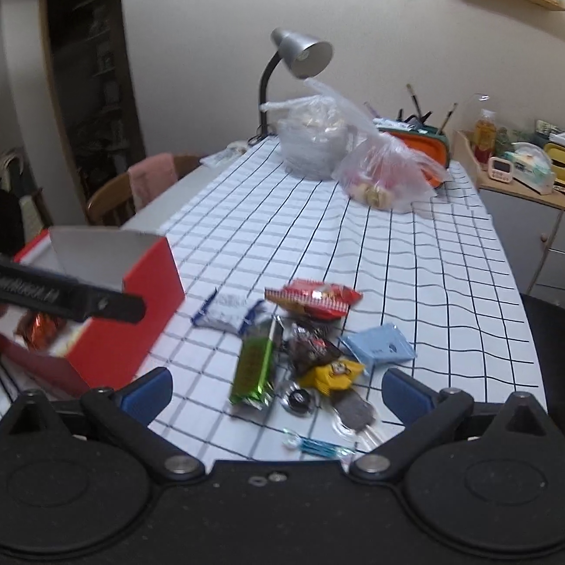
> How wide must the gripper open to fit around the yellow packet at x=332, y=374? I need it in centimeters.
I'd estimate 3.0cm.
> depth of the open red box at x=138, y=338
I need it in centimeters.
Close to 36.2cm.
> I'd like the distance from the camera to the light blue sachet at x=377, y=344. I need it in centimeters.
It's roughly 35.5cm from the lens.
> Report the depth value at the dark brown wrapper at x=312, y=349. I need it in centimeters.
Roughly 32.0cm from the viewpoint.
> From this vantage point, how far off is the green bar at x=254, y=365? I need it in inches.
Approximately 12.9in.
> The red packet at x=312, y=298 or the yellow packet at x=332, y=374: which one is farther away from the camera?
The red packet, it's more distant.
